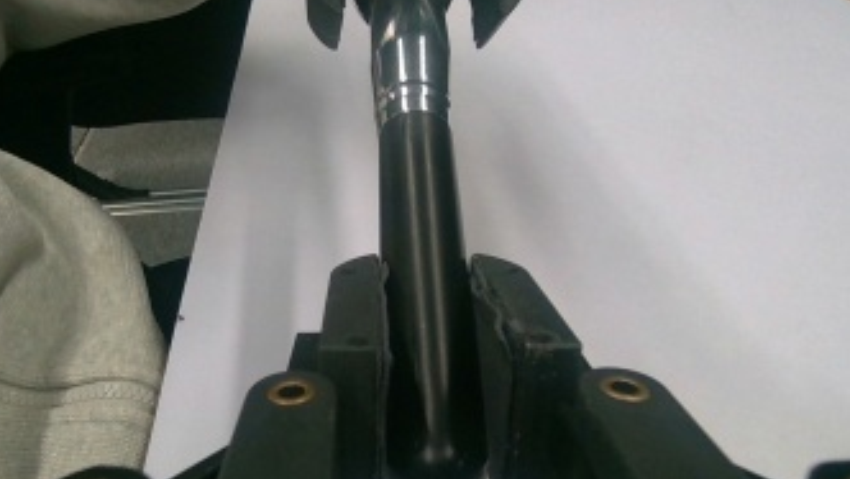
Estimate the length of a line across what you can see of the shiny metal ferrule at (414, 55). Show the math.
Real span ≈ 1.8 cm
Edges: (375, 58), (449, 54)
Span in pixels = √((449 - 375)² + (58 - 54)²) = 74 px
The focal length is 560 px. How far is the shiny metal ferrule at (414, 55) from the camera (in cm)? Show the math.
Depth = focal length · real span / span in pixels = 560 · 1.8 / 74 = 13.6 cm
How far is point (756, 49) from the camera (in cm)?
39.1
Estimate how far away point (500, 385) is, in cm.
7.9
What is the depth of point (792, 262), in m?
0.24
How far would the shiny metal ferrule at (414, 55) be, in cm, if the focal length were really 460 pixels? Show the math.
Depth = focal length · real span / span in pixels = 460 · 1.8 / 74 = 11.2 cm
